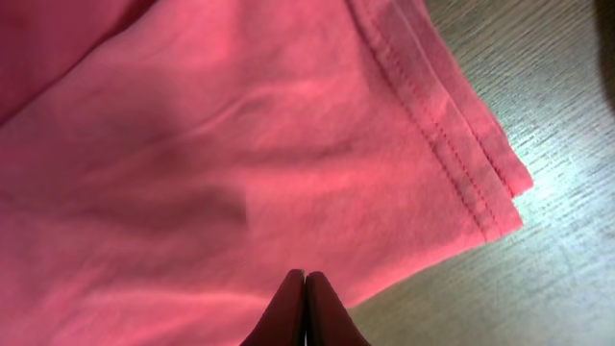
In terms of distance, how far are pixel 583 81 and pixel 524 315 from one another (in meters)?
0.113

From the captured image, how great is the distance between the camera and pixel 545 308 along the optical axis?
0.154 meters

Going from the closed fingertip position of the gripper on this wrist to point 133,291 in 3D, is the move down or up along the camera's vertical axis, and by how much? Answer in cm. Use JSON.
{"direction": "down", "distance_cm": 2.1}

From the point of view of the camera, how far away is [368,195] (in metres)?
0.130

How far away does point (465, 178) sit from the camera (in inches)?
4.96

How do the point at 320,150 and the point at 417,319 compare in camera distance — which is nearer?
the point at 320,150

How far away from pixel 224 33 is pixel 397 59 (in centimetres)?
6.4

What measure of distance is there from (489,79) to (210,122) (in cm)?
11.2

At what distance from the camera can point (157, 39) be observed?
0.113 meters

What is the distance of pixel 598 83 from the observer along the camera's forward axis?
0.404ft

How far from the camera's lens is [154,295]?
0.474 feet

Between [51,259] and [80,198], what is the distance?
35 mm

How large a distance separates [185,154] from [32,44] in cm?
6.9

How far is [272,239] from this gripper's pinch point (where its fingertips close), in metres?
0.045

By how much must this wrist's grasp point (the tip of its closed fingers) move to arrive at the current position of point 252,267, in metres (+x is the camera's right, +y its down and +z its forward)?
(-0.023, 0.008, 0.045)

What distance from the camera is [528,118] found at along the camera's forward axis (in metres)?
0.127

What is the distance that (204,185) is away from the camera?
131 mm

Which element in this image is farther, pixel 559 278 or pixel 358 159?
pixel 559 278

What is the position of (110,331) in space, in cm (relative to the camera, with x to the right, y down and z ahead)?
(-9.6, 7.8, 15.2)

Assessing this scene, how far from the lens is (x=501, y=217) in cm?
13.0

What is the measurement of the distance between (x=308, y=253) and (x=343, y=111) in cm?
6.3

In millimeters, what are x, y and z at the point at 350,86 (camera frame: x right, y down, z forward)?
(17, -32, 118)

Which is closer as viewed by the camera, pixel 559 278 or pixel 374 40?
pixel 374 40

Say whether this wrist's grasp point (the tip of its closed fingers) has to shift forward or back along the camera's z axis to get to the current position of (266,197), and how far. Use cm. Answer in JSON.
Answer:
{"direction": "forward", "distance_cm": 3.7}

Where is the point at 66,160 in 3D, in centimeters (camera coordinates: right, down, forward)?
(-9.9, -0.5, 12.9)
